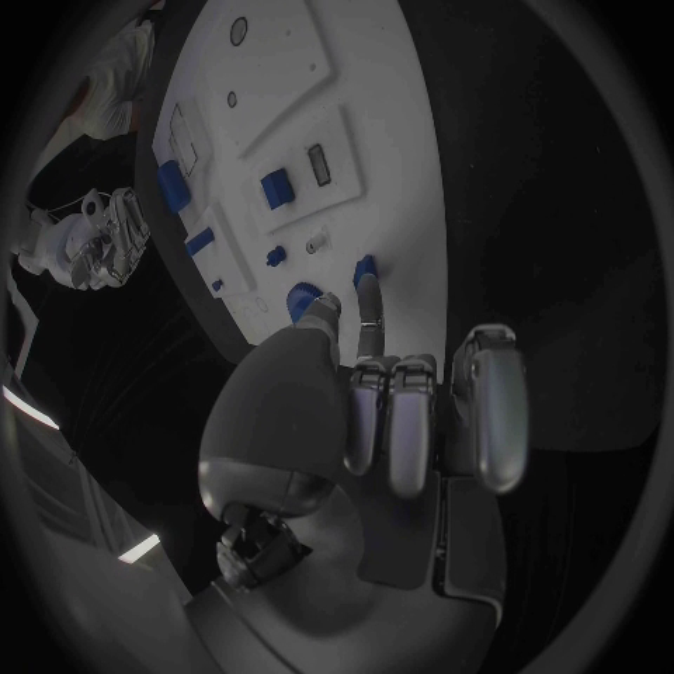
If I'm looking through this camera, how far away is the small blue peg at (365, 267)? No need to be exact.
About 136 millimetres
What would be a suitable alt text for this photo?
A robot hand reaches over a white table holding pale boards and small blue parts, seen through a fisheye lens.
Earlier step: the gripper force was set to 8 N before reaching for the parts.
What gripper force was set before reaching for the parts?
8 N
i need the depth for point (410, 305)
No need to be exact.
About 151 millimetres
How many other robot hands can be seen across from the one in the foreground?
There is one other robot hand.
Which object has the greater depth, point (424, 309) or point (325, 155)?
Point (424, 309)
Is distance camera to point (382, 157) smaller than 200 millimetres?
Yes
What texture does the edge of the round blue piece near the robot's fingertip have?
Ridged, with small teeth
